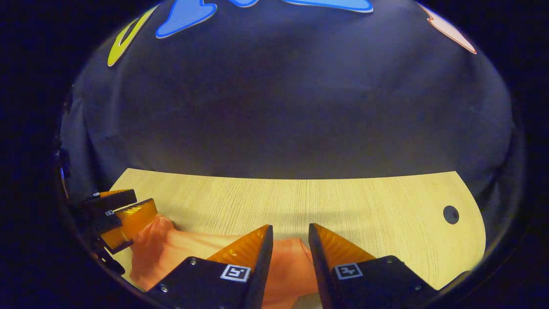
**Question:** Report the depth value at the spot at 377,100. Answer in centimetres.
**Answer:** Roughly 20.0cm

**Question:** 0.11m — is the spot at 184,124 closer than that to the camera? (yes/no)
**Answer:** No

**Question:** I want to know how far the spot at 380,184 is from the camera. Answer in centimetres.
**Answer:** Roughly 27.9cm

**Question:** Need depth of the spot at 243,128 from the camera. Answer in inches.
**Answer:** Roughly 10.5in

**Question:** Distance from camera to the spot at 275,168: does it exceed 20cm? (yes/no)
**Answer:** Yes

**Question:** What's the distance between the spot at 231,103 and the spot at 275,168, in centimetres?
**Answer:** Roughly 16.7cm

